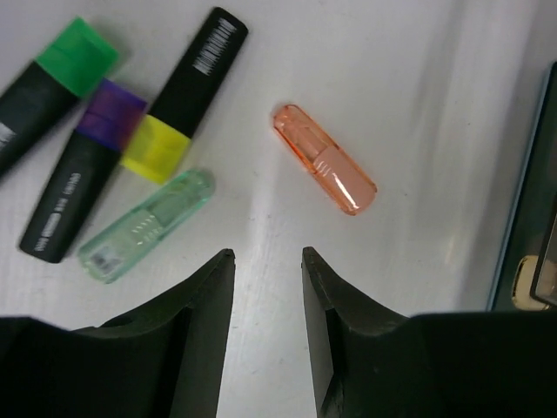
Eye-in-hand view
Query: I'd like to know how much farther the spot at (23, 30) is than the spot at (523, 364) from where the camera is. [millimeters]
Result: 148 millimeters
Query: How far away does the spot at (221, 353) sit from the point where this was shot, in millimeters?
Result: 112 millimeters
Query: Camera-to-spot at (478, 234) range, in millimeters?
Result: 267 millimeters
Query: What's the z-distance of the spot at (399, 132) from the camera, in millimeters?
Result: 238 millimeters
